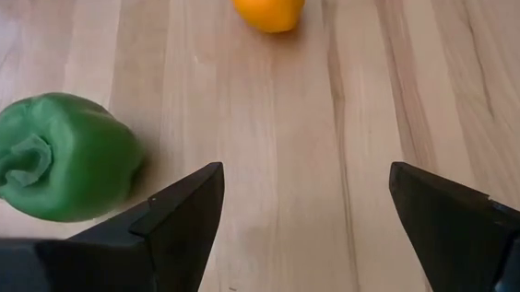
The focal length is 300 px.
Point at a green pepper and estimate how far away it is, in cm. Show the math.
Position in the image: (63, 155)
Opposite edges: (36, 216), (84, 98)
Size in the image = √((84 - 36)² + (216 - 98)²) = 127 px
Actual size ≈ 7.3 cm
Depth = focal length · actual size / size in the image = 300 · 7.3 / 127 = 17.2 cm
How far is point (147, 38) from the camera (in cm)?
26.8
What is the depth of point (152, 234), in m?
0.061
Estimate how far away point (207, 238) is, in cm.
9.1
